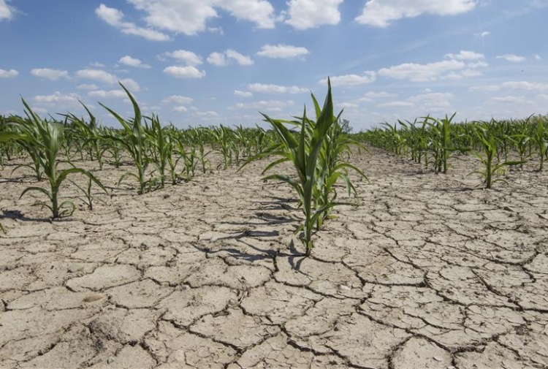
Camera-to-corn plant at (305,162) range? Answer in a sentence. Seen from the camera, the corn plant at (305,162) lies at a depth of 100.4 centimetres.
